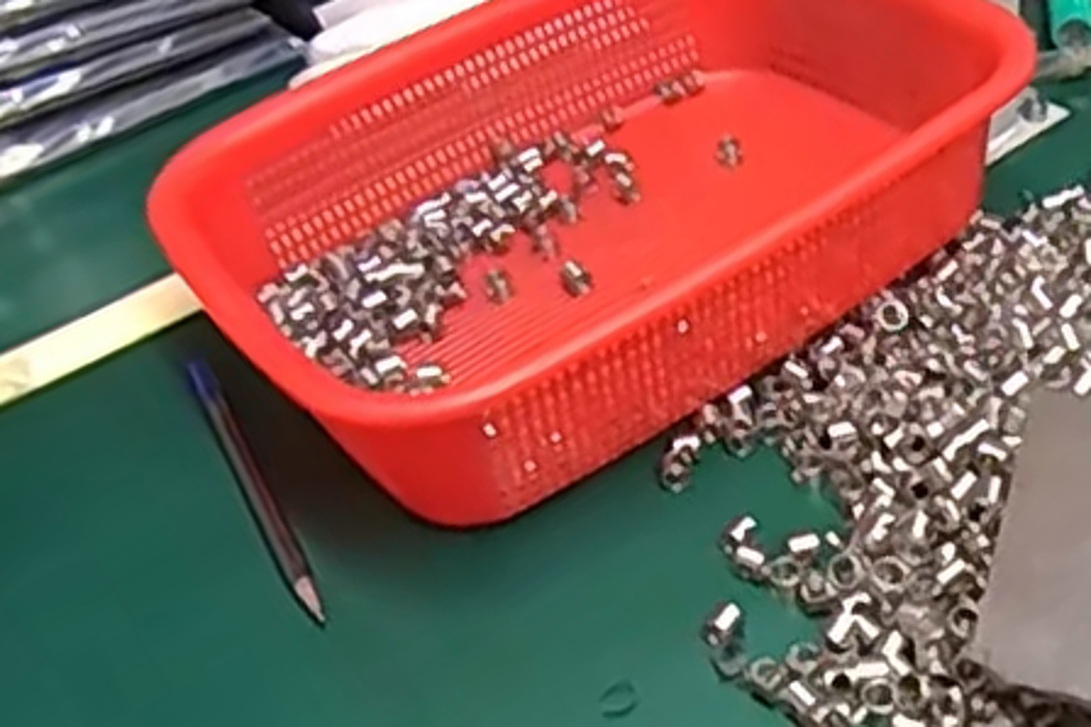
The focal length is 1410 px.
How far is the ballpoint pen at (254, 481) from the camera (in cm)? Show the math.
Edge pixels: (190, 359), (324, 625)
True size parallel to the image plane ≈ 9.8 cm
Size in pixels = √((324 − 190)² + (625 − 359)²) = 298 px
Distance = focal length × true size / size in pixels = 1410 × 9.8 / 298 = 46.4 cm
